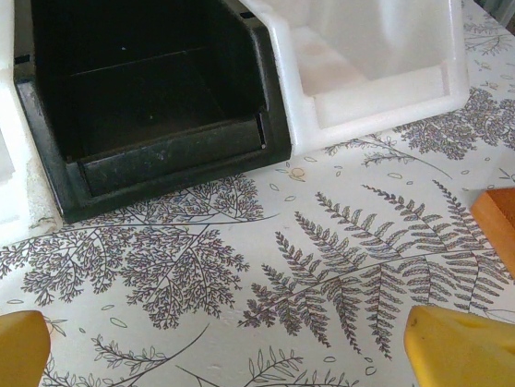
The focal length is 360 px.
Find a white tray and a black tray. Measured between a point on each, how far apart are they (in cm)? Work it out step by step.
White tray: pixel (367, 52), depth ≈ 28.2 cm
Black tray: pixel (137, 79), depth ≈ 28.8 cm
Offset in the image plane ≈ 18.4 cm
Depth offset = 28.8 - 28.2 = 0.6 cm
Distance = √(offset in the image plane² + depth offset²) = √(18.4² + 0.6²) = 18.4 cm
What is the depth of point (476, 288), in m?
0.172
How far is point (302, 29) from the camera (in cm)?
33.9
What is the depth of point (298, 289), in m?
0.174
